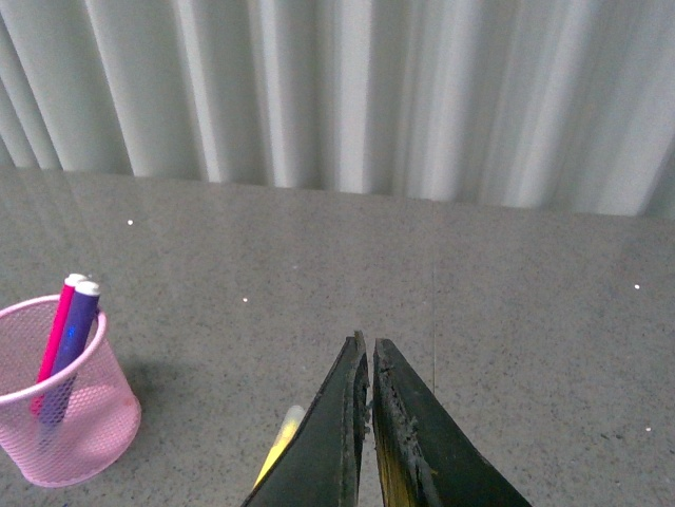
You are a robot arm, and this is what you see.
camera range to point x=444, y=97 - 56 cm.
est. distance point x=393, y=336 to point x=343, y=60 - 38 cm.
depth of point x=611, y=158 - 57 cm.
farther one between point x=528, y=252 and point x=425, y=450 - Point x=528, y=252.
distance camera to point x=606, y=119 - 55 cm.
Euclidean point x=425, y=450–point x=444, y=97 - 57 cm.
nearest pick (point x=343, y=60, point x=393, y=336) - Point x=393, y=336.
